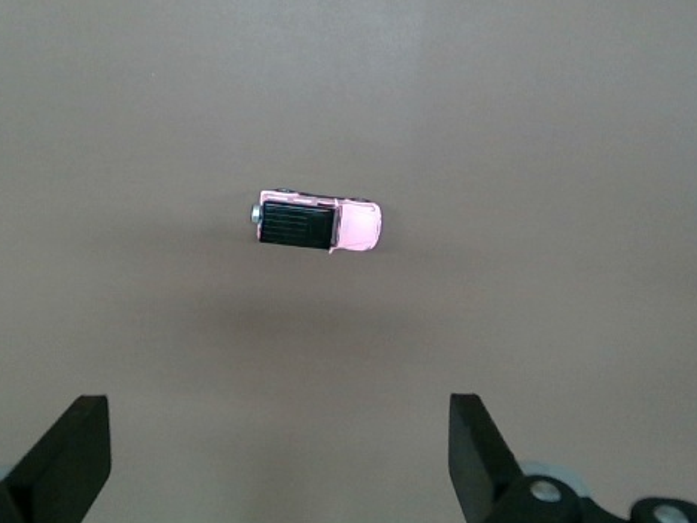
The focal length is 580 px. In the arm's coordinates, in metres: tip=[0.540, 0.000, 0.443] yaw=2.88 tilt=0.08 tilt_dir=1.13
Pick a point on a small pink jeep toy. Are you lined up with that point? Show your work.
Small pink jeep toy: at (291, 216)
Going straight down, the gripper lands at: (313, 173)
Error right in the image ≈ -0.022 m
Error up in the image ≈ -0.036 m
Image right, in the arm's axes = (cos(yaw), sin(yaw)) = (cos(2.88), sin(2.88)) = (-0.966, 0.259)
Image up, in the arm's axes = (-sin(yaw), cos(yaw)) = (-0.259, -0.966)
Move = error right × image right + error up × image up = -0.022 × (-0.966, 0.259) + (-0.036) × (-0.259, -0.966) = (0.031, 0.029) m
Target = tip + move = (0.540, 0.000) + (0.031, 0.029) = (0.571, 0.029) m
Length of the move = √(0.031² + 0.029²) = 0.042 m
Lined up (within 0.02 m)? 0.042 ≥ 0.02, so no
